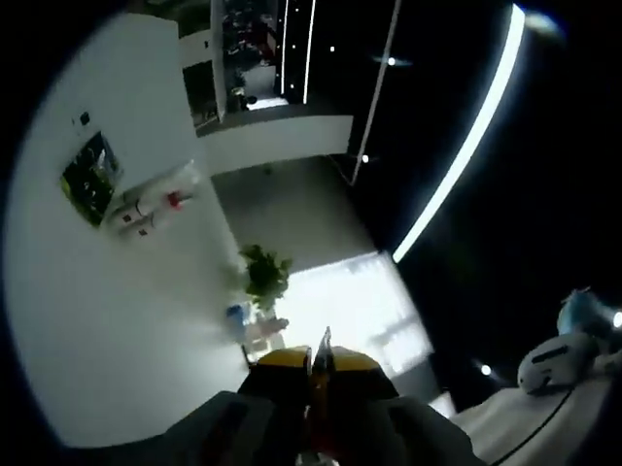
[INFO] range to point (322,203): 3.2 m
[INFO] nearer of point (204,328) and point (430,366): point (204,328)
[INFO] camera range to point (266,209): 3.0 m
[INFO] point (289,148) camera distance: 2.6 m
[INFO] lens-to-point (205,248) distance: 0.8 m
